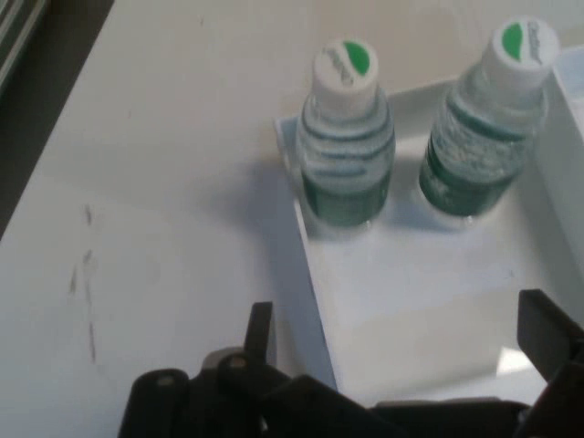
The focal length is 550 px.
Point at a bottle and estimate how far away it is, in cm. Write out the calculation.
Pixel: (345, 139)
Opposite edges: (297, 134), (393, 134)
Span in the image = 393 - 297 = 96 px
Real span ≈ 5.6 cm
Depth = focal length · real span / span in the image = 550 · 5.6 / 96 = 32.1 cm
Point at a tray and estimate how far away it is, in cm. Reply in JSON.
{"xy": [414, 296], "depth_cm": 40.4}
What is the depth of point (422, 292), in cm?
40.5
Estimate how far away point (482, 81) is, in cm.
28.5
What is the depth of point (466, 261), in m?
0.410
